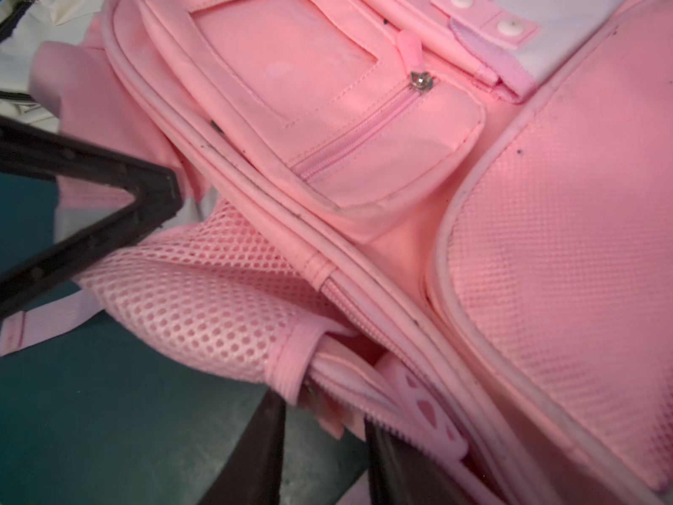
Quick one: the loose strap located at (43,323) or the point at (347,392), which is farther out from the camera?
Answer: The loose strap located at (43,323).
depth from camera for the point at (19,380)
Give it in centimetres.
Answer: 17.9 centimetres.
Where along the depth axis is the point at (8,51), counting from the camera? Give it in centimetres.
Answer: 24.9 centimetres.
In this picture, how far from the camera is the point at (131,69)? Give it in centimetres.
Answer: 11.1 centimetres.
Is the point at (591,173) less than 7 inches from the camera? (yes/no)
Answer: Yes.
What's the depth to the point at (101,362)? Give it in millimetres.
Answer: 178 millimetres.
